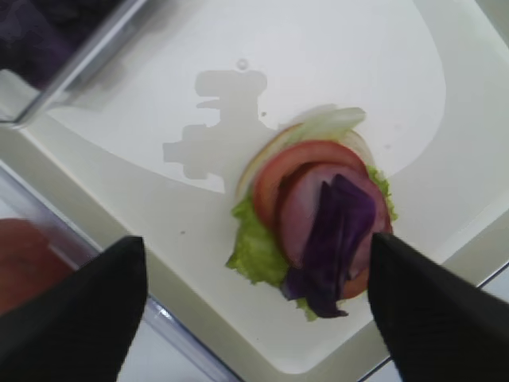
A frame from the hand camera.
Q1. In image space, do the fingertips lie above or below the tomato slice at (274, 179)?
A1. Below.

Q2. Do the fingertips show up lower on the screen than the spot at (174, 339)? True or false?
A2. False.

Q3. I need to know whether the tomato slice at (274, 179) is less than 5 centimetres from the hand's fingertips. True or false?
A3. False.

